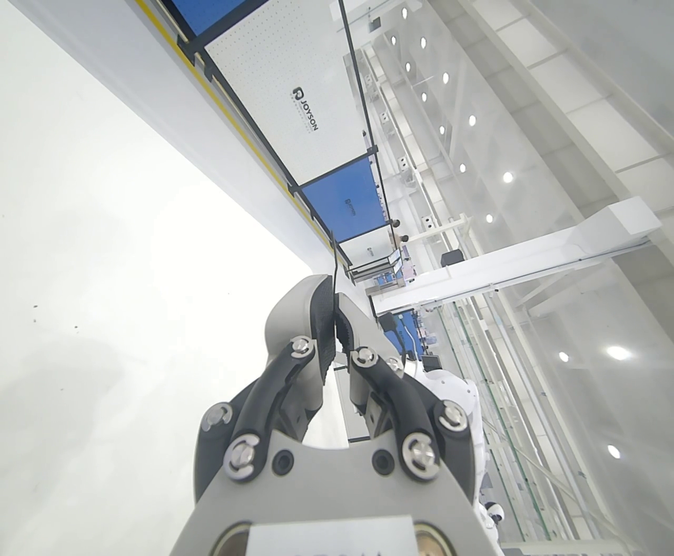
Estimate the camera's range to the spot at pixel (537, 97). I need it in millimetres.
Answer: Roughly 3255 millimetres.
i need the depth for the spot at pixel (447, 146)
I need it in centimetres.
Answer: Roughly 546.1 centimetres.
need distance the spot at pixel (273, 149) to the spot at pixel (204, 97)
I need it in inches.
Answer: Roughly 28.5 inches.
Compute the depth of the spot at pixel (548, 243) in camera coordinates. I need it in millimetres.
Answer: Roughly 3169 millimetres.
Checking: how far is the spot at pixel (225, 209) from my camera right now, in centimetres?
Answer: Roughly 45.1 centimetres.
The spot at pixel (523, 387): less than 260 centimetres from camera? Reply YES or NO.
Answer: NO.
